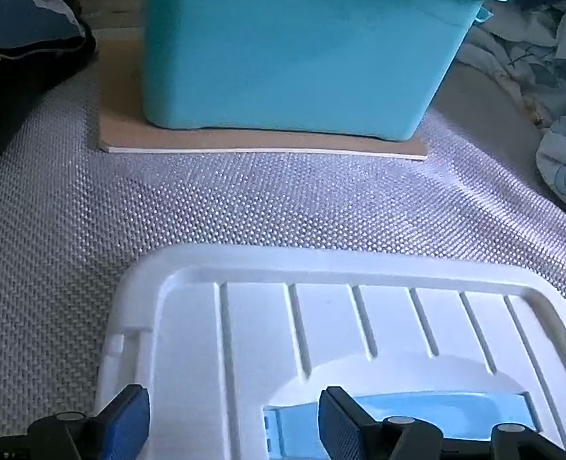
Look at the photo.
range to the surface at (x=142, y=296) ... 20.4 centimeters
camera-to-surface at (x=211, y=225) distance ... 27.3 centimeters
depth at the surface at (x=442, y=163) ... 39.5 centimeters
